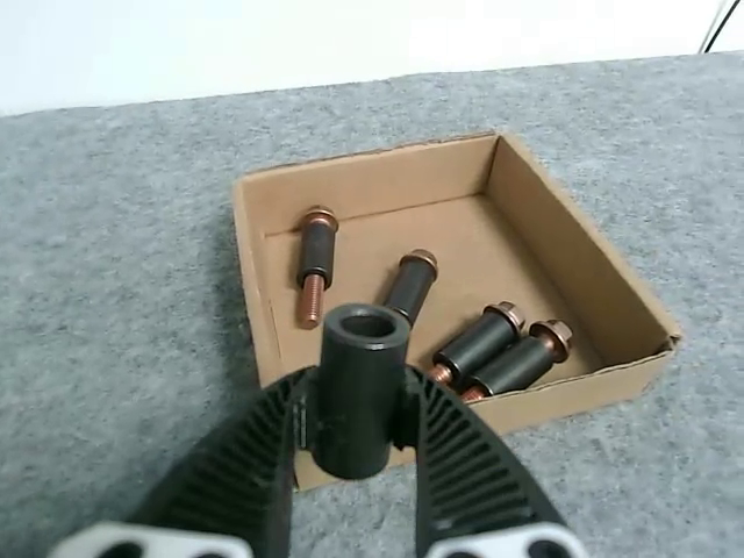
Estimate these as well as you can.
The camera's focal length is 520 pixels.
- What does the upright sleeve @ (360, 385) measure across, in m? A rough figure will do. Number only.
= 0.02
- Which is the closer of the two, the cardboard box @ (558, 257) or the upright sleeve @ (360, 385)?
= upright sleeve
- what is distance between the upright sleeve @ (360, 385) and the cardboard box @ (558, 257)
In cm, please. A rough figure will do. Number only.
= 18
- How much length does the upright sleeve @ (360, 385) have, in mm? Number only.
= 40
